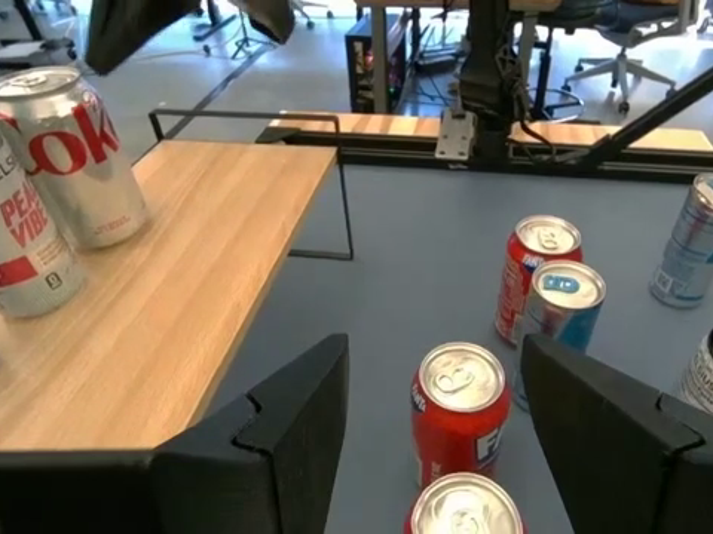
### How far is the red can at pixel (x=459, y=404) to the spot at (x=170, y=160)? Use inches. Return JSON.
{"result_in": 15.0}

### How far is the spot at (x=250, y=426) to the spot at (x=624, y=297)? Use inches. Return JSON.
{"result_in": 21.6}

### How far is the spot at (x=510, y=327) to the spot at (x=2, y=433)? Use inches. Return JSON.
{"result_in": 15.3}

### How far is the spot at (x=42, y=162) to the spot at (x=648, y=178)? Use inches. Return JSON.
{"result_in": 28.8}

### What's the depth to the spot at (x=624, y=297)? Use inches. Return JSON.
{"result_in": 20.3}

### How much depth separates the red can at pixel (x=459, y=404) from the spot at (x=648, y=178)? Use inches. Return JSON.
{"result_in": 15.2}

